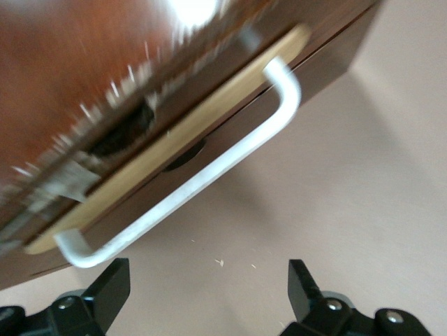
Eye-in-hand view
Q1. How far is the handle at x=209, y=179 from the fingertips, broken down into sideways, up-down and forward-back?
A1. 0.2 centimetres right, 5.9 centimetres up, 1.2 centimetres back

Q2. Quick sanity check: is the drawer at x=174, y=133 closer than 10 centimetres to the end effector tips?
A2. yes

